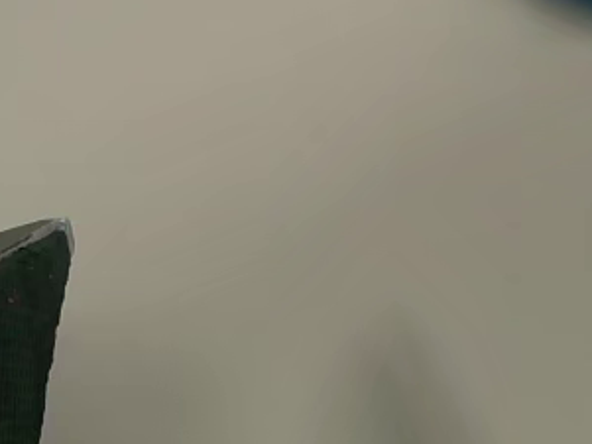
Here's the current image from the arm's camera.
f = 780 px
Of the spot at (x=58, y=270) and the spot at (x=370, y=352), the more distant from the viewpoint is the spot at (x=370, y=352).
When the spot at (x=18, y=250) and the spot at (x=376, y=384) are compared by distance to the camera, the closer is the spot at (x=18, y=250).
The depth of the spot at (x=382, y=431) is 148 mm.
